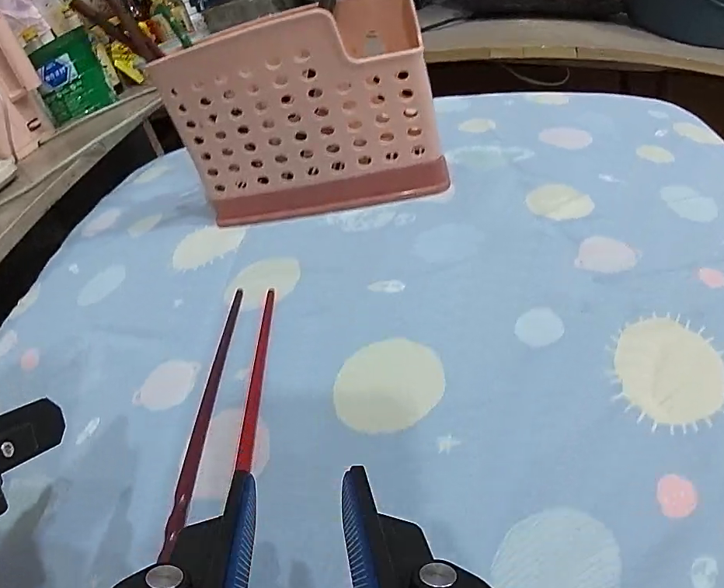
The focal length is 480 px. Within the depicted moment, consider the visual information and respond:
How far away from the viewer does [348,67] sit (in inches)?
11.14

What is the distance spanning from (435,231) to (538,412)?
0.144 m

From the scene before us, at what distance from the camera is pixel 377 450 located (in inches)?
7.62

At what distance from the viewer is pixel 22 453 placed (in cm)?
12.5

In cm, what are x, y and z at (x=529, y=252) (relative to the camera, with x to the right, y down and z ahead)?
(9.7, -2.6, 26.8)

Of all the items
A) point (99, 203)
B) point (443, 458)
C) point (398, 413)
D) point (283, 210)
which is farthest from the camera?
point (99, 203)

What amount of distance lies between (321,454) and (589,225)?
21.2cm

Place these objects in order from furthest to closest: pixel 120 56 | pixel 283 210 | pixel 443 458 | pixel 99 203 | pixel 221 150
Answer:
pixel 120 56 → pixel 99 203 → pixel 283 210 → pixel 221 150 → pixel 443 458

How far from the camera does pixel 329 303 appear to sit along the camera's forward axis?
270 millimetres

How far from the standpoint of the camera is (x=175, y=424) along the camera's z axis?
0.741 ft

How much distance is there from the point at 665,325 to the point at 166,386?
0.268 metres

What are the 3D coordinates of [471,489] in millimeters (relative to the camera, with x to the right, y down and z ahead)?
(44, 73, 172)

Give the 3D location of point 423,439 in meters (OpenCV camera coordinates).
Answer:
(0.027, 0.059, 0.193)

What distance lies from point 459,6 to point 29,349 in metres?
0.922

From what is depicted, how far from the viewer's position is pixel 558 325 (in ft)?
0.733

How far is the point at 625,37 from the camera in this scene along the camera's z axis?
0.563m

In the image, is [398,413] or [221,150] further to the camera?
[221,150]

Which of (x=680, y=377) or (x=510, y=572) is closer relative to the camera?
(x=510, y=572)

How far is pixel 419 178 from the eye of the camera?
33.6 cm

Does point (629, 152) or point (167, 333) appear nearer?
point (167, 333)

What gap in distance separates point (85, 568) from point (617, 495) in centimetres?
23.3

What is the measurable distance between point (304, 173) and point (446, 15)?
624mm

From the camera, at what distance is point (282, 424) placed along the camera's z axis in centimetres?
21.3
